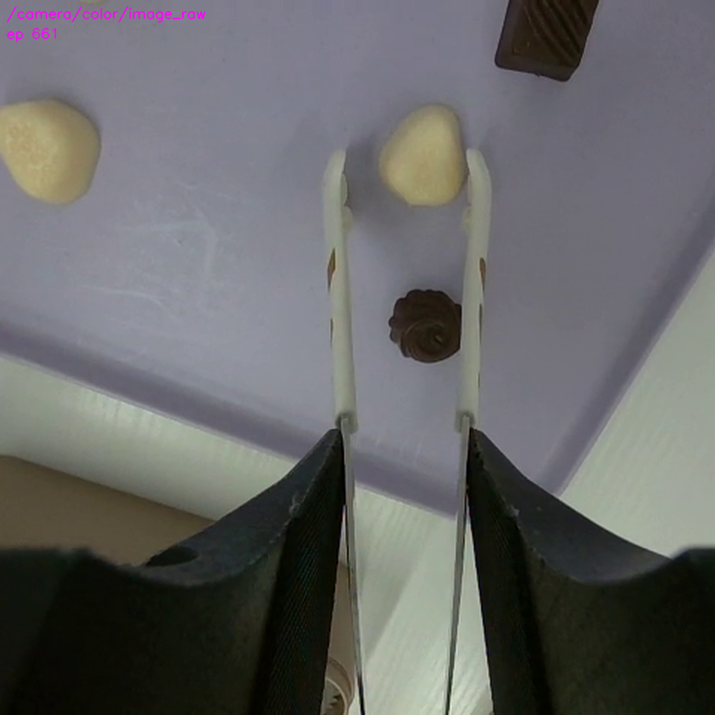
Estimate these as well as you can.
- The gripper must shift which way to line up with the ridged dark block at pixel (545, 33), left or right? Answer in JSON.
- {"answer": "right"}
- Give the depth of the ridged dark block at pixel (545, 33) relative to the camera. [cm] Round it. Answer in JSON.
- {"answer_cm": 18}
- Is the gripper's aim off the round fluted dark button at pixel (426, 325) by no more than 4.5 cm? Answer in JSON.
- {"answer": true}
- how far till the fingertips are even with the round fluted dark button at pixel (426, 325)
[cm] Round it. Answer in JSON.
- {"answer_cm": 7}
